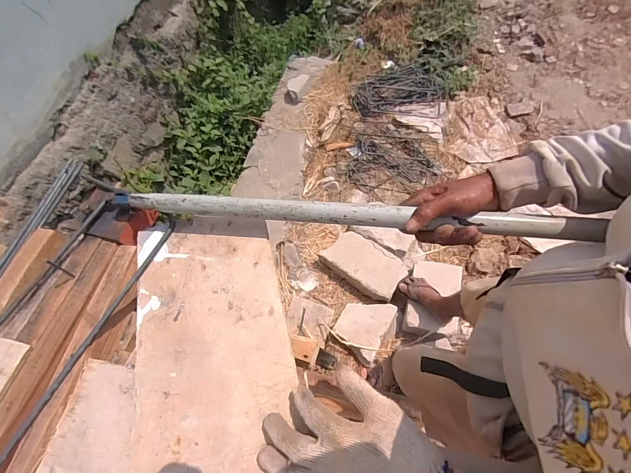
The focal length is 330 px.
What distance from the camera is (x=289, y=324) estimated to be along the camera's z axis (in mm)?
1475

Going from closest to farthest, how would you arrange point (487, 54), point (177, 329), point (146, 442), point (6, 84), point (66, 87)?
point (146, 442), point (177, 329), point (6, 84), point (66, 87), point (487, 54)

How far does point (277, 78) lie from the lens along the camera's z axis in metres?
2.491

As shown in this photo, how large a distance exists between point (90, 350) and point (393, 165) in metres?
1.605

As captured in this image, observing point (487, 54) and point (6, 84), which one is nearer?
point (6, 84)

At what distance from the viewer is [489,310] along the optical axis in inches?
18.95

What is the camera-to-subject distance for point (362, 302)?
148.7cm

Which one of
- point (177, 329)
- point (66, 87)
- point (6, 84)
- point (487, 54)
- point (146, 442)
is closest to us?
point (146, 442)

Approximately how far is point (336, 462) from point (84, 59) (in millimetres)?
2094

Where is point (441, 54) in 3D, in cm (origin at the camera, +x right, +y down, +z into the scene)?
(81.7, -118.2, 214.8)

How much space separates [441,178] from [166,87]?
1.755 meters

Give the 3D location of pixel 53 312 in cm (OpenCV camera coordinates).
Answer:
(-38.2, 11.1, 48.2)

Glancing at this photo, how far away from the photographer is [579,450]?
0.685 ft

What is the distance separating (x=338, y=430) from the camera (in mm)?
327

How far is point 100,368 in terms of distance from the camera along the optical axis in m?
0.433

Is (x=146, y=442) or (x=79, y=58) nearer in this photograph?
(x=146, y=442)

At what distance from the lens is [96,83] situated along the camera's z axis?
5.612 feet

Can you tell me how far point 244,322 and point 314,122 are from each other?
1711 mm

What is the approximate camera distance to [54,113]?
155.5 centimetres

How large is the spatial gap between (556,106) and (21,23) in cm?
273.3

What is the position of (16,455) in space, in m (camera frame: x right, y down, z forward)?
(-0.361, 0.264, 0.399)

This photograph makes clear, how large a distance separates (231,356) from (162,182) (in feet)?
6.086

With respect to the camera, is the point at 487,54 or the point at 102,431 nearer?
the point at 102,431
